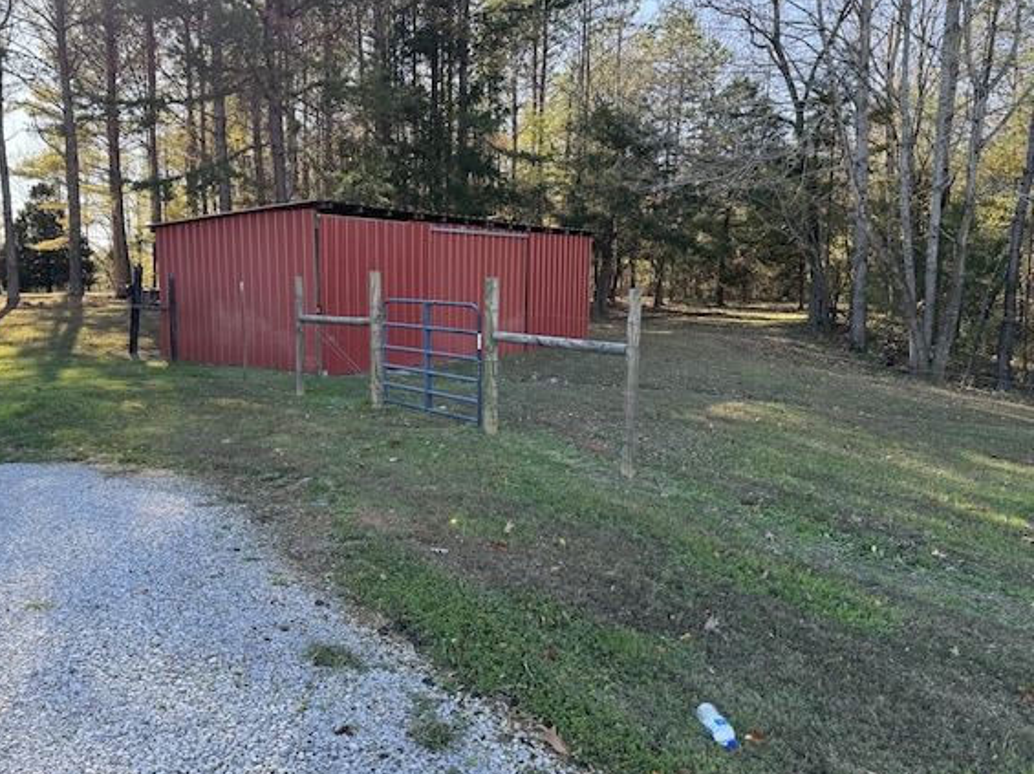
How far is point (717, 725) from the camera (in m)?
2.143
